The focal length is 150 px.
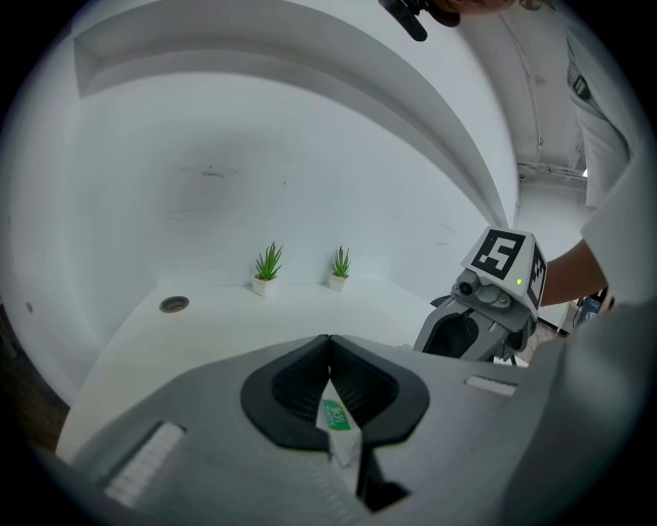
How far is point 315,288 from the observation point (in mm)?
468

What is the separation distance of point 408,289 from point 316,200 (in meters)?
0.645

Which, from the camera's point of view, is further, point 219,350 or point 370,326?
point 370,326

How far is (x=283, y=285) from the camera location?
1.470 feet

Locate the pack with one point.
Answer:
(339, 430)

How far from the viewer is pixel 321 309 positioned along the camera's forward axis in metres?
0.368

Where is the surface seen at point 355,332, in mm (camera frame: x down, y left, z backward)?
(153, -57, -308)

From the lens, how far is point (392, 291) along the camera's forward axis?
1.777 ft

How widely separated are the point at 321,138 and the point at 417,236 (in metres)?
0.576

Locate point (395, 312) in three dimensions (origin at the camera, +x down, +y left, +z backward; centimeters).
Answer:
(14.9, -19.1, -40.8)

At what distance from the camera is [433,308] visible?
457mm

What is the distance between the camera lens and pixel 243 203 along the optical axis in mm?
343

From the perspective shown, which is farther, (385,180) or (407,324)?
(385,180)

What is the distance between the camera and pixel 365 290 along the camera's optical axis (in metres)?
0.514

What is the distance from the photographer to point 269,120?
0.991 feet

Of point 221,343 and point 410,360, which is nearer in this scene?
point 410,360

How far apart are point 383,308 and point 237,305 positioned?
380 mm

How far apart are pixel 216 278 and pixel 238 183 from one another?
0.253 m
